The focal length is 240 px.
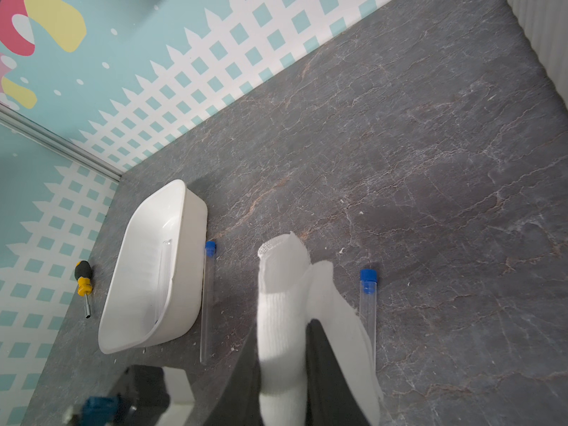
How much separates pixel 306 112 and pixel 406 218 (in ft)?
0.816

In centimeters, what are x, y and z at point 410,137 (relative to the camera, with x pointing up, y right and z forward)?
(8.5, 15.2, 28.6)

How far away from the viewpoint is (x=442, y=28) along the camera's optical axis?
32.4 centimetres

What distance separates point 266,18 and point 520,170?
0.488m

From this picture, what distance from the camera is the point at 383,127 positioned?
313 mm

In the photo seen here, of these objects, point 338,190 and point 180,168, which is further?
point 180,168

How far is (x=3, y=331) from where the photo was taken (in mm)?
570

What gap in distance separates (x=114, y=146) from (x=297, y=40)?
25.93 inches

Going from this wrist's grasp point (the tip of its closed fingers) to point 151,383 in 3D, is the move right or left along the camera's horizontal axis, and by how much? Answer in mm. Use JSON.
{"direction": "left", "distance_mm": 90}

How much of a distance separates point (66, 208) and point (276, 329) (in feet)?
3.079

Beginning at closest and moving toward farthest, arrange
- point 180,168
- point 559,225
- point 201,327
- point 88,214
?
1. point 559,225
2. point 201,327
3. point 180,168
4. point 88,214

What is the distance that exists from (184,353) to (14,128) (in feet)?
2.653

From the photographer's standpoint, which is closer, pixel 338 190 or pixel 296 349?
pixel 296 349

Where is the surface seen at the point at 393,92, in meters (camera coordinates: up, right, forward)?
(0.156, 0.152, 0.326)

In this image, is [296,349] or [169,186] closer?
[296,349]

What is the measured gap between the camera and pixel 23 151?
67.3 centimetres

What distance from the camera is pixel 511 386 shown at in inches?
6.69

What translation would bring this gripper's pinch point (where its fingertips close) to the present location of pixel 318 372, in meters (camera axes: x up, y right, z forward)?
(0.005, 0.010, -0.025)

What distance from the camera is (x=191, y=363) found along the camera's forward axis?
0.327 metres

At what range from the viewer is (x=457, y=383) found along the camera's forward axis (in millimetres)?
185

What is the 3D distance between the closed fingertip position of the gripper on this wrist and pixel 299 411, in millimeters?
27

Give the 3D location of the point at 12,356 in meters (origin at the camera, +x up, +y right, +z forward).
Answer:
(-0.319, -0.650, 0.573)

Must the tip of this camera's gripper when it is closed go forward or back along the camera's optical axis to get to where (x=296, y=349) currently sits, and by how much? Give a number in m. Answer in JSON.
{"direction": "back", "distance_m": 0.023}

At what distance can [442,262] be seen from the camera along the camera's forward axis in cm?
22.0

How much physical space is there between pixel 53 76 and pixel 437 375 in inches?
35.73

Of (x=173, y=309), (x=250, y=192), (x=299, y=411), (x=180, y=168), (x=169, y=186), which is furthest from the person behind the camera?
(x=180, y=168)

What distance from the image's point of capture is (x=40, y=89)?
60.7 cm
